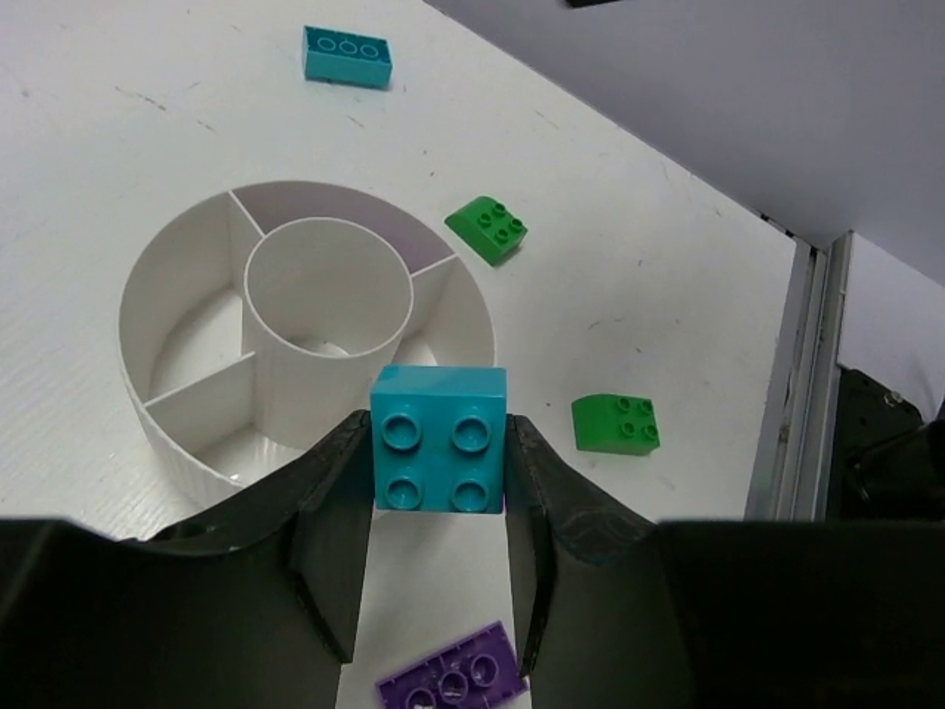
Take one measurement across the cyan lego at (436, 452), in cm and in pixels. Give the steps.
True size: about 3.4 cm
Endpoints: (435, 510), (439, 367)
Apparent size = sqrt((439 - 435)^2 + (510 - 367)^2) = 143 px
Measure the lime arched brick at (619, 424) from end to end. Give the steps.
True size: about 5.0 cm
Endpoints: (573, 424), (656, 424)
Apparent size = 656 - 573 = 83 px
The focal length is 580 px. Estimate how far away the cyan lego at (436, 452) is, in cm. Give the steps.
Distance from the camera = focal length * true size / apparent size = 580 * 3.4 / 143 = 13.8 cm
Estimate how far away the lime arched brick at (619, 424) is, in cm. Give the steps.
Distance from the camera = focal length * true size / apparent size = 580 * 5.0 / 83 = 34.9 cm
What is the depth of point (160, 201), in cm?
34.2
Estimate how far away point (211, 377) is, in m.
0.21
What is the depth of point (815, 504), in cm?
39.1
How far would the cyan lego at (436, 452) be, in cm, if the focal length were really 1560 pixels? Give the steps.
Distance from the camera = focal length * true size / apparent size = 1560 * 3.4 / 143 = 37.1 cm
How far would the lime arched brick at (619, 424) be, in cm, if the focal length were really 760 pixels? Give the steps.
Distance from the camera = focal length * true size / apparent size = 760 * 5.0 / 83 = 45.8 cm
